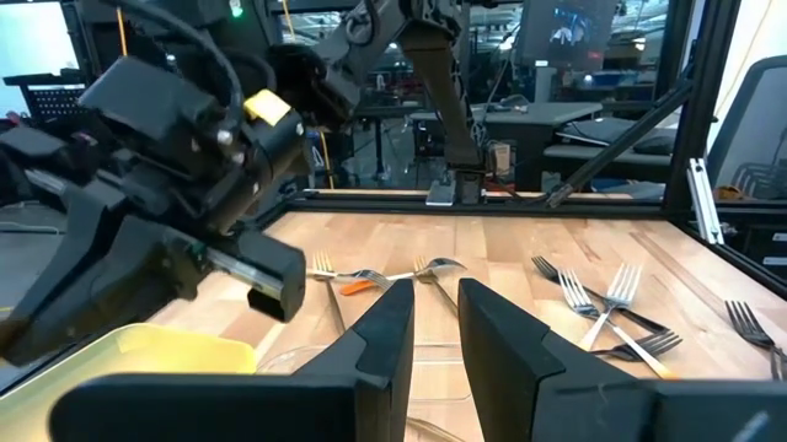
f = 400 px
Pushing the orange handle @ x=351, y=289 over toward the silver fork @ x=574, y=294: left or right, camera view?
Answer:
right
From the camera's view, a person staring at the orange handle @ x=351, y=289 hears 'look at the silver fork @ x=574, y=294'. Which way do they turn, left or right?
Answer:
right
